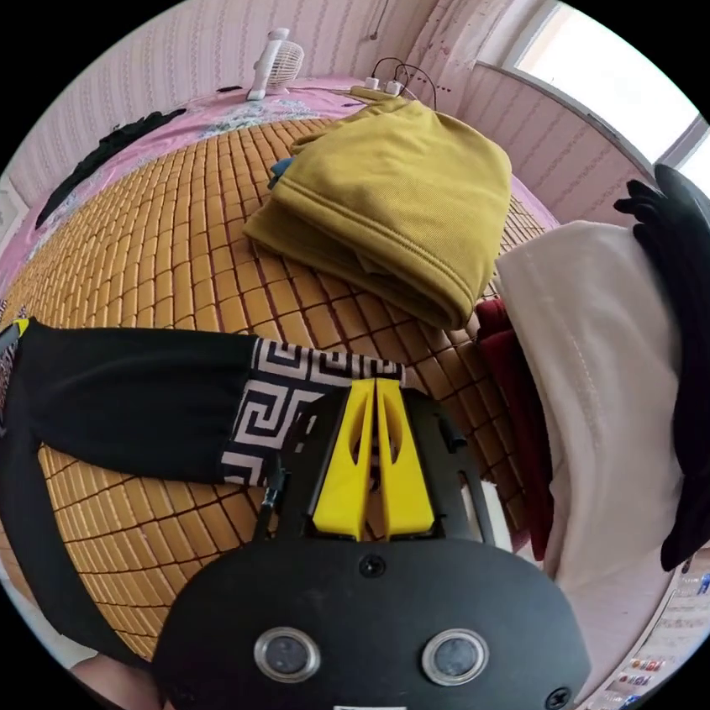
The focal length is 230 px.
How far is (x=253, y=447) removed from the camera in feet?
0.530

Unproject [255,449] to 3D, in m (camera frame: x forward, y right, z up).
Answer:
(0.161, -0.077, -0.070)

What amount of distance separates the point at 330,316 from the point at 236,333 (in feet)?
0.288

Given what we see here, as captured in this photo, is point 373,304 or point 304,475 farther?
point 373,304

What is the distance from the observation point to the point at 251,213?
0.254m

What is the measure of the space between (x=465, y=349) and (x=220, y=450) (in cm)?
24.4

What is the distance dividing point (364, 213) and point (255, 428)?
0.202 m

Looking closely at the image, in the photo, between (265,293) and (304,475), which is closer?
(304,475)

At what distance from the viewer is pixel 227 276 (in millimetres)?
223

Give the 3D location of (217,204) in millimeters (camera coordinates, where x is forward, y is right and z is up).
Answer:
(264, -195, 214)

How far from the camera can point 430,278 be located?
186 millimetres

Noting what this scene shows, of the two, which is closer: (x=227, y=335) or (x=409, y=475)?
(x=409, y=475)

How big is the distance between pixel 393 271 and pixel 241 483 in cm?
21.2

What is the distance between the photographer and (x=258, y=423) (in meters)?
0.169

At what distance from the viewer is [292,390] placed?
0.182 metres

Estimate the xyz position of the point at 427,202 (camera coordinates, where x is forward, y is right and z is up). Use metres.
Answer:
(0.199, 0.067, 0.151)

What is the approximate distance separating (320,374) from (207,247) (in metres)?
0.211

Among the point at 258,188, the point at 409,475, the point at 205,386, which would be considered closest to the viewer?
the point at 409,475

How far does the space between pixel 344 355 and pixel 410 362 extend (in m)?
0.063

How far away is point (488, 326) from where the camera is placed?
0.186 m

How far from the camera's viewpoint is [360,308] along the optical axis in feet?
0.741

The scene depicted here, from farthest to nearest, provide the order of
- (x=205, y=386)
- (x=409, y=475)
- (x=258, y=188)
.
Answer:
(x=258, y=188) > (x=205, y=386) > (x=409, y=475)

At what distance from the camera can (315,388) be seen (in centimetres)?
18.6
